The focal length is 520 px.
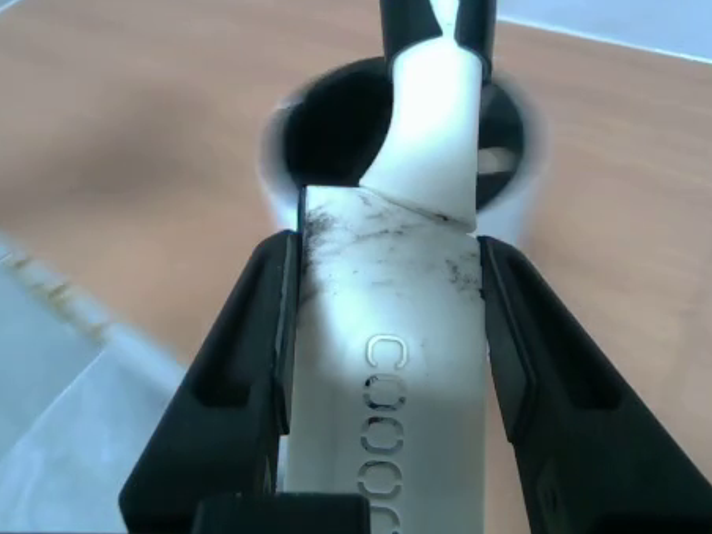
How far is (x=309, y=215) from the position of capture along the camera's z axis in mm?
125

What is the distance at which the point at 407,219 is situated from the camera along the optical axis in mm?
123

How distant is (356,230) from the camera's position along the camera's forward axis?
0.122 meters

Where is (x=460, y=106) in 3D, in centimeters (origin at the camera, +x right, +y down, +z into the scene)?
(2.7, -4.1, 13.2)

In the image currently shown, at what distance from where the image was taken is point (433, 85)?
0.131 meters

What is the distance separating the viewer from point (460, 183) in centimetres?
12.7

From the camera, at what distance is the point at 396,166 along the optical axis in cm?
12.6

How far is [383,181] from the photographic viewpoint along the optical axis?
0.411 ft

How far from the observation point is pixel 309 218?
0.410 ft

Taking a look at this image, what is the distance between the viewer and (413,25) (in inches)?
5.36
